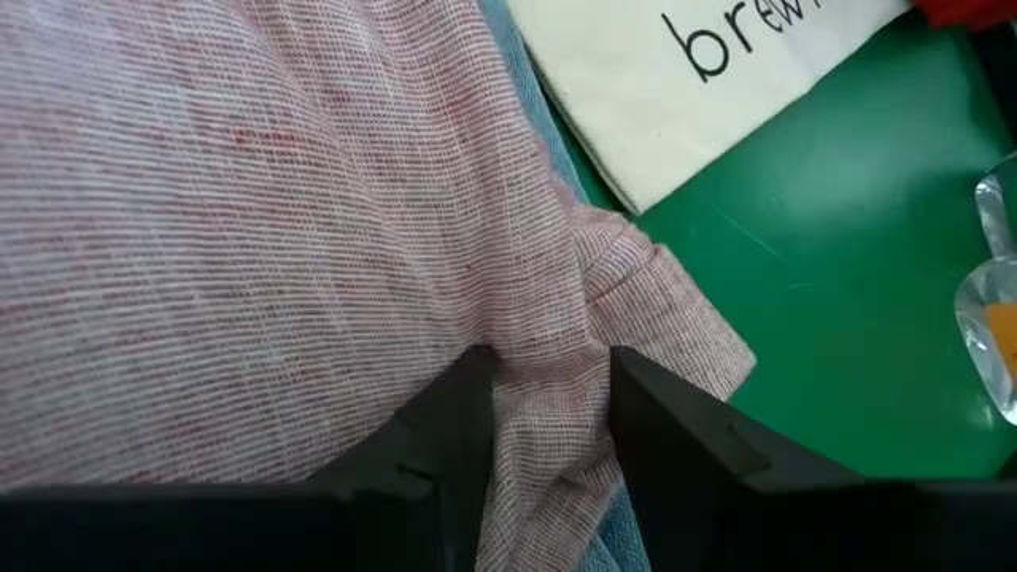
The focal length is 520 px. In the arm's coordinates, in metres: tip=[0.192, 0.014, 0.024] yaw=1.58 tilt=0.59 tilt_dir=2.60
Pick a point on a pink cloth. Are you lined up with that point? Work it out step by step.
Pink cloth: at (547, 324)
Where the gripper would land: (550, 373)
Offset right in the picture ≈ -0.002 m
Offset up in the picture ≈ 0.010 m
Picture right, in the arm's axes = (cos(yaw), sin(yaw)) = (cos(1.58), sin(1.58)) = (-0.009, 1.000)
Picture up, in the arm's axes = (-sin(yaw), cos(yaw)) = (-1.000, -0.009)
Move = offset right * picture right + offset up * picture up = -0.002 * (-0.009, 1.000) + 0.010 * (-1.000, -0.009) = (-0.010, -0.002) m
Target = tip + move = (0.192, 0.014) + (-0.010, -0.002) = (0.182, 0.012) m
Distance to move = sqrt((-0.010)^2 + (-0.002)^2) = 0.010 m
Lined up (within 0.02 m)? 0.010 < 0.02, so yes
